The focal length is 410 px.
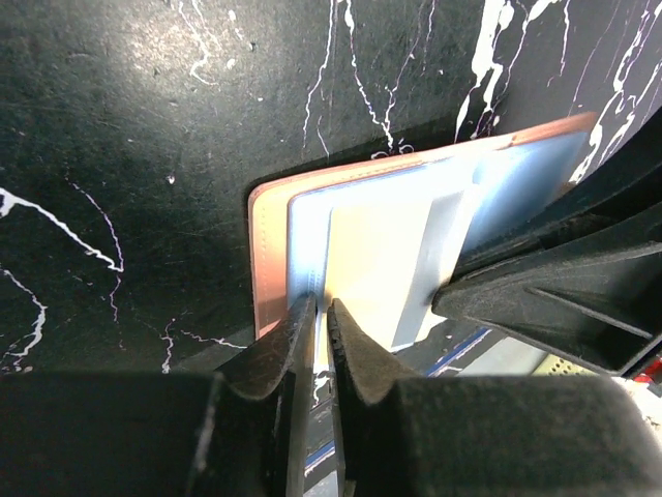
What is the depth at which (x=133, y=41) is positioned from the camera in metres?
0.074

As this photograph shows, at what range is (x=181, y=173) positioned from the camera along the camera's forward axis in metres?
0.095

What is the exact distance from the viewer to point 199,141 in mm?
93

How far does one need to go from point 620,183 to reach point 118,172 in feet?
0.550

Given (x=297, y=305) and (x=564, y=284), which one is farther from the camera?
(x=564, y=284)

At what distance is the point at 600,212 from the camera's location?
15.4 centimetres

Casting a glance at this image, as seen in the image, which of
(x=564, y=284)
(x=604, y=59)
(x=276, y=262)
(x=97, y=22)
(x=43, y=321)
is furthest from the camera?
(x=604, y=59)

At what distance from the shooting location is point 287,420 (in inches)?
2.87

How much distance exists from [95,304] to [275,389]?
6.3cm

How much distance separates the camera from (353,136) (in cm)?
12.2

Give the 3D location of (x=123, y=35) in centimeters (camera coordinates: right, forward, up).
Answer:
(-3.6, 7.2, 3.9)

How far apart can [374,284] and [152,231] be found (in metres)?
0.083

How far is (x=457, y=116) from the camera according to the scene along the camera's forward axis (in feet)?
0.489

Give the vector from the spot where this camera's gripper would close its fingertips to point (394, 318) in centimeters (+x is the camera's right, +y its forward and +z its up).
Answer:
(3.2, 2.1, -0.9)

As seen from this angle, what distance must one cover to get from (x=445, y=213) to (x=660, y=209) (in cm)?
7.1

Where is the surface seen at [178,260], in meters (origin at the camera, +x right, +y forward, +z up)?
(-0.039, 0.109, -0.002)

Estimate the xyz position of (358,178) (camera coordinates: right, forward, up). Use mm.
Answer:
(11, 126, 23)

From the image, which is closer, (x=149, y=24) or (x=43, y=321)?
(x=149, y=24)

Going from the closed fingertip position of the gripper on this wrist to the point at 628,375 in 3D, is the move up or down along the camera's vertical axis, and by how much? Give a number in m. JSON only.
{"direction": "down", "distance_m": 0.031}

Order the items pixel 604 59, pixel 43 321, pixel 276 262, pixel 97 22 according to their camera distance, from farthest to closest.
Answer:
pixel 604 59
pixel 276 262
pixel 43 321
pixel 97 22

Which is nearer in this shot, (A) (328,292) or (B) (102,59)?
(B) (102,59)

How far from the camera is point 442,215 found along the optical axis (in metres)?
0.149

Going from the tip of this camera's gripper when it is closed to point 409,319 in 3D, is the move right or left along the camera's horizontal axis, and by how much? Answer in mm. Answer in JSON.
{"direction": "right", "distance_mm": 39}

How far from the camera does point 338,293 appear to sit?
148mm

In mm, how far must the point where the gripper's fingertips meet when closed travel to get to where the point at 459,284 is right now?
56

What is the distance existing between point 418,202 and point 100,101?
99mm

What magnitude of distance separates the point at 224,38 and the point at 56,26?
0.099 ft
